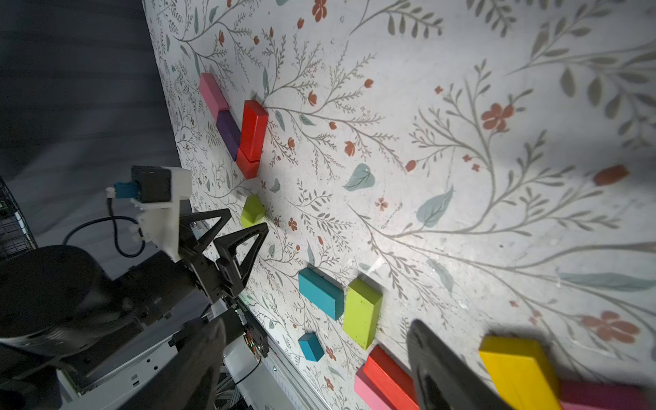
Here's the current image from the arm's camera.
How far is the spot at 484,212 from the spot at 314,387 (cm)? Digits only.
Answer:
37.9
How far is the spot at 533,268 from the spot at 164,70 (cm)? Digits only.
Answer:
63.3
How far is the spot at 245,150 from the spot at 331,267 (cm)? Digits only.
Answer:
16.9
